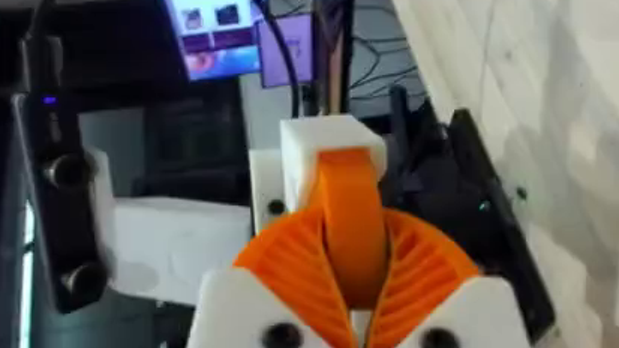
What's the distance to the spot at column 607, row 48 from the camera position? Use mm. about 274 millimeters
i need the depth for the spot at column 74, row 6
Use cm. about 318.1 centimeters
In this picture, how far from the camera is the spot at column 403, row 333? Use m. about 0.141 meters
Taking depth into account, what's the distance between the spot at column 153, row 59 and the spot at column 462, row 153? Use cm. about 295.7 centimeters
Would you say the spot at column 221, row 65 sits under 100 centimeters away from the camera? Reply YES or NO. NO
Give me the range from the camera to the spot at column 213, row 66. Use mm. about 2625 millimeters
